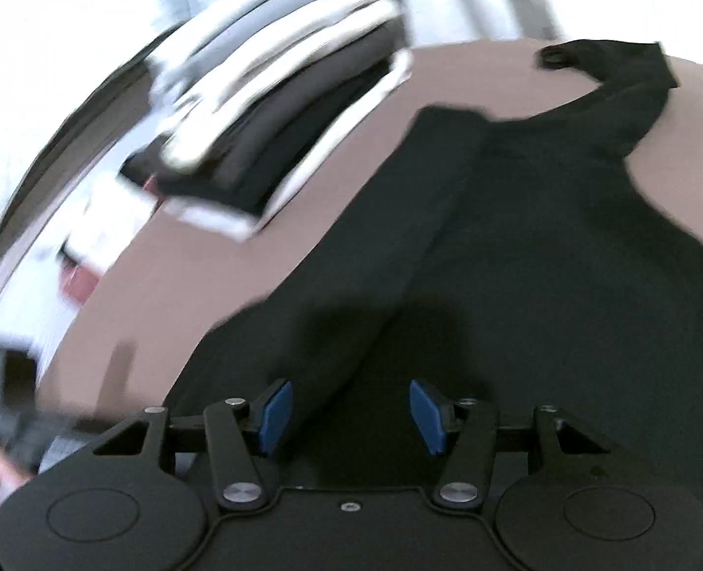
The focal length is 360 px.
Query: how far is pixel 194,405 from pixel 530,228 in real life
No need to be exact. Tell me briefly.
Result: It comes to 283 millimeters.
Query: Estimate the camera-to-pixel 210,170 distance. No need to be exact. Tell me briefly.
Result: About 366 millimeters.
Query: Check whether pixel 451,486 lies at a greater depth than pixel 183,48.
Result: no
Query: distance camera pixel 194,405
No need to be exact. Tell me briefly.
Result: I'd estimate 258 millimeters.
